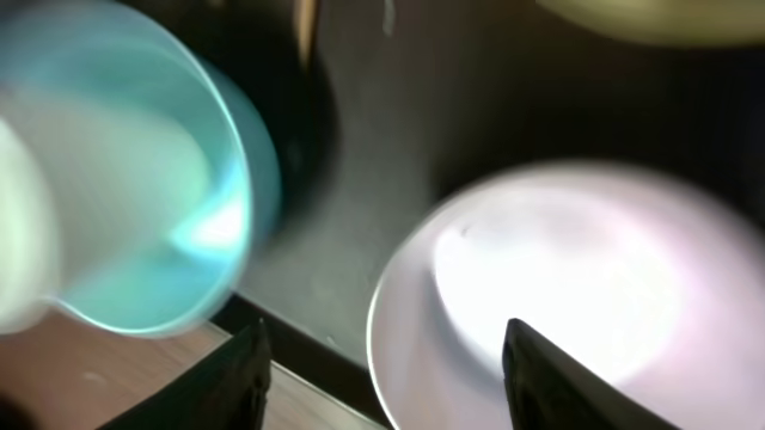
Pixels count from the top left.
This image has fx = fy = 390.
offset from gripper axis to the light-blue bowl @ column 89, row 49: 4.2 in left / 2.7 in up.
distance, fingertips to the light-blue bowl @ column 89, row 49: 5.9 in.
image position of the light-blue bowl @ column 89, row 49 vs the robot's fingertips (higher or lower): Higher.
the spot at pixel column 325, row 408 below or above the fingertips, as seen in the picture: Below.
